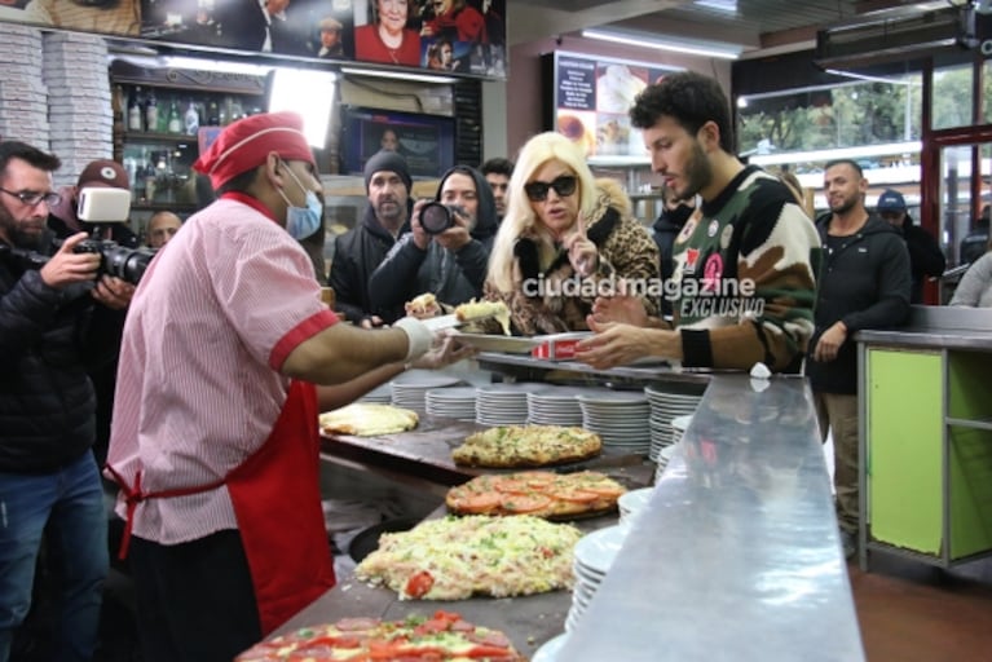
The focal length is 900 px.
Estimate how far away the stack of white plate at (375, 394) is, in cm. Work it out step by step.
Edge pixels: (359, 399), (391, 400)
Physical size ≈ 14.1 cm
Apparent size = √((391 - 359)² + (400 - 399)²) = 32 px
Distance from the camera = focal length · physical size / apparent size = 900 · 14.1 / 32 = 396.6 cm
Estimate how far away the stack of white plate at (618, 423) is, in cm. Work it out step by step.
Edge pixels: (582, 423), (649, 423)
Physical size ≈ 22.4 cm
Apparent size = 649 - 582 = 67 px
Distance from the camera = focal length · physical size / apparent size = 900 · 22.4 / 67 = 300.9 cm
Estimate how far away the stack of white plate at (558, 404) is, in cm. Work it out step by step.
Edge pixels: (527, 408), (581, 408)
Physical size ≈ 19.4 cm
Apparent size = 581 - 527 = 54 px
Distance from the camera = focal length · physical size / apparent size = 900 · 19.4 / 54 = 323.3 cm
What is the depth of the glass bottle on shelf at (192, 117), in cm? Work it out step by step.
Edge pixels: (191, 99), (191, 134)
Physical size ≈ 24.7 cm
Apparent size = 134 - 99 = 35 px
Distance from the camera = focal length · physical size / apparent size = 900 · 24.7 / 35 = 635.1 cm
